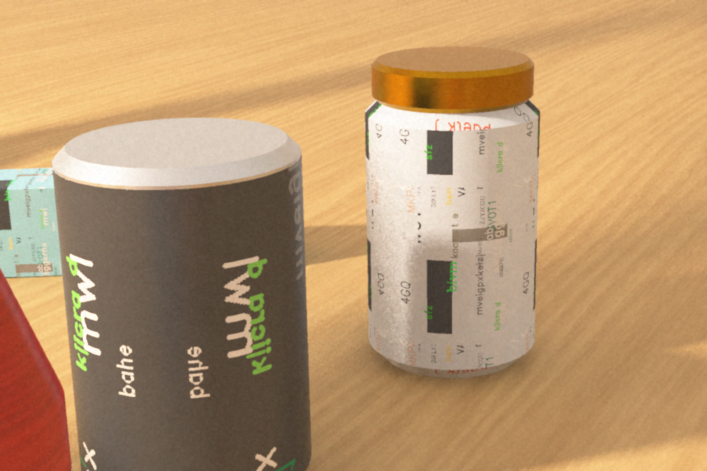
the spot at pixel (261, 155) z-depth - 13.9 in.
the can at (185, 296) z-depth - 13.7 in.
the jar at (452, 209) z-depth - 17.5 in.
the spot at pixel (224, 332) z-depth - 14.0 in.
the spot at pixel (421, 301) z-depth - 18.0 in.
